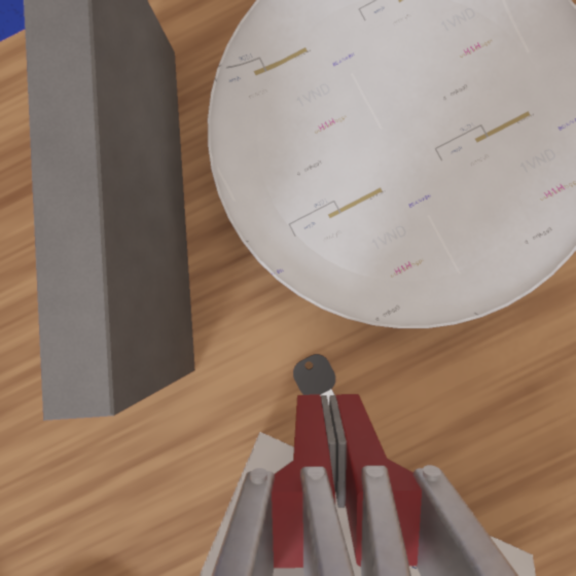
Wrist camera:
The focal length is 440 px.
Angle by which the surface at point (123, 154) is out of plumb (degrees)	0 degrees
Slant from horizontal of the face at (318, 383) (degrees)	0 degrees
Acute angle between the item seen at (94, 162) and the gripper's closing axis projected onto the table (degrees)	87 degrees
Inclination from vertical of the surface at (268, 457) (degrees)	40 degrees
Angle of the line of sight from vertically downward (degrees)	4 degrees
